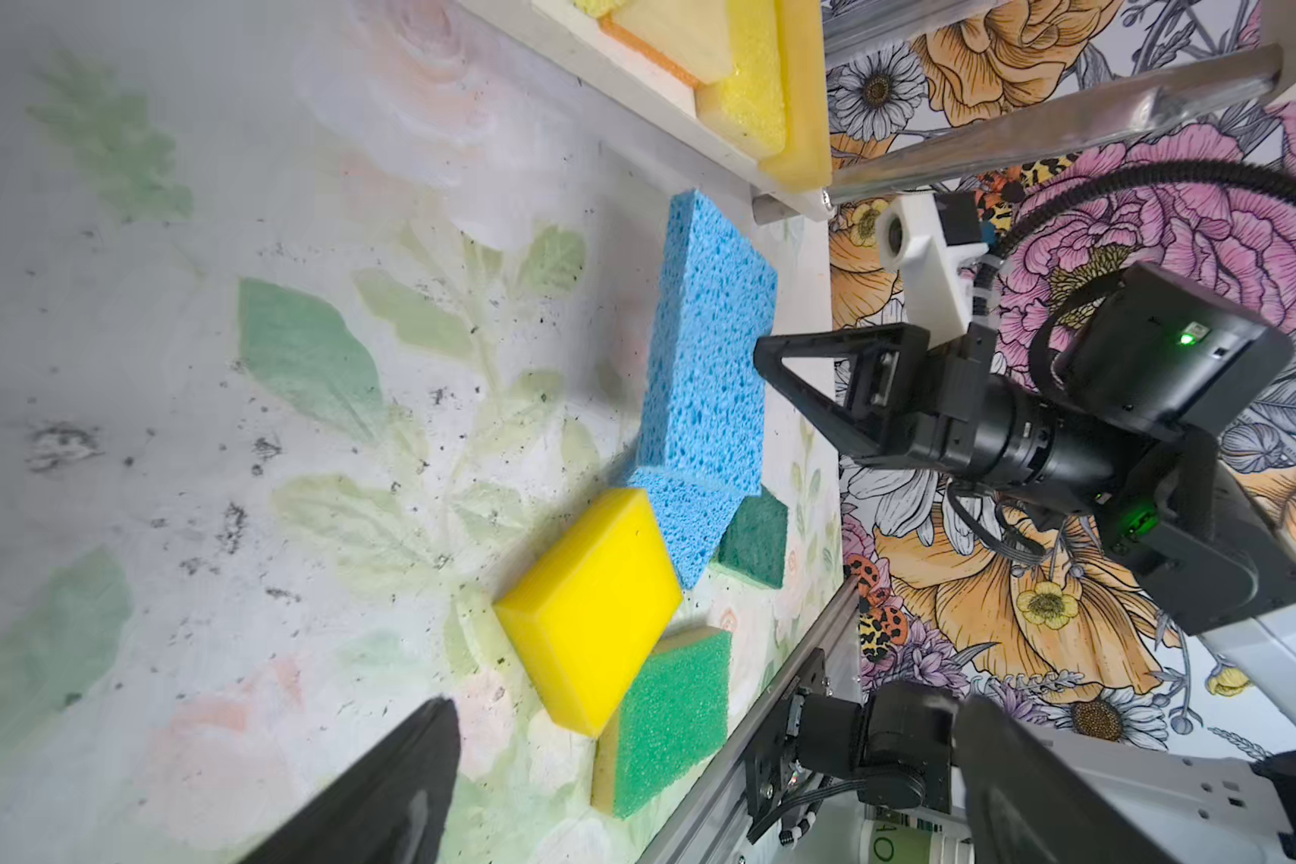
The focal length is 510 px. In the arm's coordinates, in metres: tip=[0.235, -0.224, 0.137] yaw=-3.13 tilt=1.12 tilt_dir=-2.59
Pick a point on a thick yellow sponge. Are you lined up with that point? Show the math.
Thick yellow sponge: pixel (594, 601)
Going straight down, the gripper lands at: (340, 614)
Offset right in the picture ~ 0.088 m
Offset up in the picture ~ -0.015 m, after correcting for the viewing angle (in raw pixels, the point is above the landing spot)
Picture right, in the arm's axes = (cos(yaw), sin(yaw)) = (cos(-3.13), sin(-3.13)) = (-1.000, -0.012)
Picture up, in the arm's axes = (-sin(yaw), cos(yaw)) = (0.012, -1.000)
Move = offset right * picture right + offset up * picture up = 0.088 * (-1.000, -0.012) + (-0.015) * (0.012, -1.000) = (-0.088, 0.014) m
Goal = tip + move = (0.235, -0.224) + (-0.088, 0.014) = (0.147, -0.210) m
Length of the move = sqrt((-0.088)**2 + 0.014**2) = 0.089 m
Lined up (within 0.02 m)? 0.089 >= 0.02, so no
